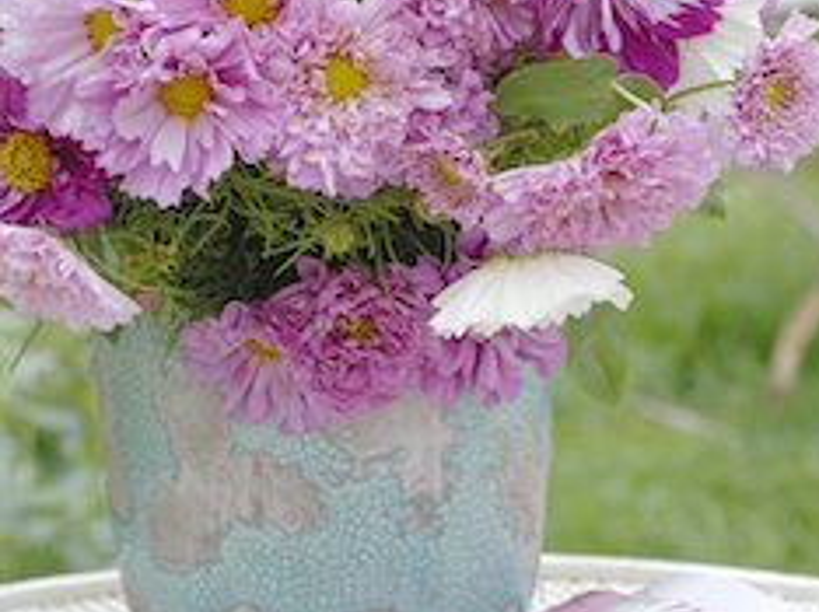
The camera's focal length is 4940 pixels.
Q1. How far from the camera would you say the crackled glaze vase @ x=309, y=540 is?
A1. Around 1.77 m.

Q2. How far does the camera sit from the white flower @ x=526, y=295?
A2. Depth: 1.64 m.

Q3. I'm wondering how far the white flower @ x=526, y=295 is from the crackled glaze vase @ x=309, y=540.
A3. I get 0.17 m.

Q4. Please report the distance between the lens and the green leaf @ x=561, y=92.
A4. Its depth is about 1.66 m.

